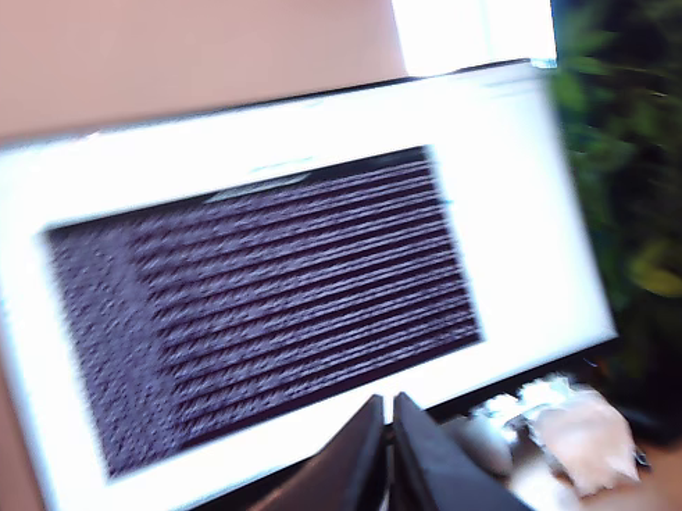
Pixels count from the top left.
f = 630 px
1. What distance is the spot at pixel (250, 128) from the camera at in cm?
About 55.2cm.
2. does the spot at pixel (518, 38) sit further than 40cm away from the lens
Yes.
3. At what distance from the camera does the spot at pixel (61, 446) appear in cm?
The depth is 47.7cm.
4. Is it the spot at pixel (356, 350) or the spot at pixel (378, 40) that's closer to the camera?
That would be the spot at pixel (356, 350).
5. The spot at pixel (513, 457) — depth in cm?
72.2cm.
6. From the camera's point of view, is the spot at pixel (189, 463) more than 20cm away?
Yes.
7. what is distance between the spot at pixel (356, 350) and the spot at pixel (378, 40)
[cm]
They're about 35.9cm apart.
